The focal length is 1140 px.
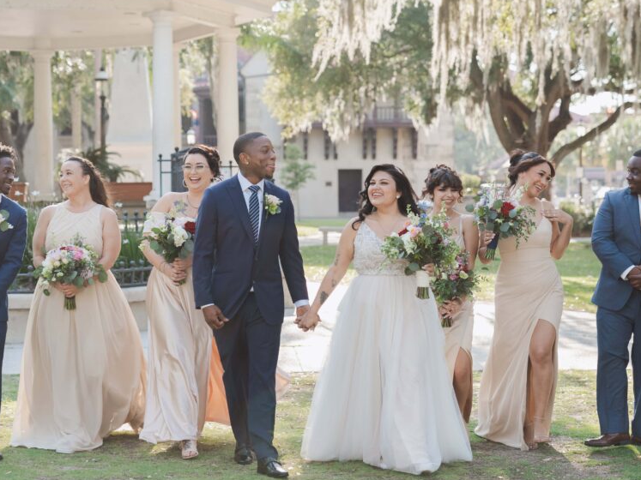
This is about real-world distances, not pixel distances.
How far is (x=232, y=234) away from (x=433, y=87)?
23260 mm

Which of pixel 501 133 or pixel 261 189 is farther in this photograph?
pixel 501 133

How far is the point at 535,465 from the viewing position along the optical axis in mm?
7346

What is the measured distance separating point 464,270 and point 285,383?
1.62 metres

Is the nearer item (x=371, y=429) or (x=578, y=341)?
(x=371, y=429)

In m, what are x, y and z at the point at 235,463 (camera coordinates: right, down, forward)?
(-0.55, 1.45, 7.37)

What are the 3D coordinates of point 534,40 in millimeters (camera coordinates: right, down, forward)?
(4099, -3828, 21847)

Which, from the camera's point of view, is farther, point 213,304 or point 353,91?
point 353,91

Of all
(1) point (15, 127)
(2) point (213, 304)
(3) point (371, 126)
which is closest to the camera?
(2) point (213, 304)

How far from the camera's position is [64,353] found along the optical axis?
26.3 ft

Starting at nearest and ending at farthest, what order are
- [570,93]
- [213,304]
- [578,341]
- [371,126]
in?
1. [213,304]
2. [578,341]
3. [570,93]
4. [371,126]

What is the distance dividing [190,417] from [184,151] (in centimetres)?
872

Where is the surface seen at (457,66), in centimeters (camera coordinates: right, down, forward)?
(327, -414, 2714)

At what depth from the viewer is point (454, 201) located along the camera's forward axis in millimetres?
8183

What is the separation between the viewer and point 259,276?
709cm

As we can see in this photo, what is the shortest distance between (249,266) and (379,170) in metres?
1.15

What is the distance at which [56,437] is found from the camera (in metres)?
7.87

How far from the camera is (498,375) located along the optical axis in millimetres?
8131

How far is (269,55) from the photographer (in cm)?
3730

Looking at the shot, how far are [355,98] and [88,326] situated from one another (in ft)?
88.8

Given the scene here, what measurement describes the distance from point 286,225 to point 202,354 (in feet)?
4.41

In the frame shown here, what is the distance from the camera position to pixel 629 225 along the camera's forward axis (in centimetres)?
777

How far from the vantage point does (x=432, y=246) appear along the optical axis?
23.3 ft
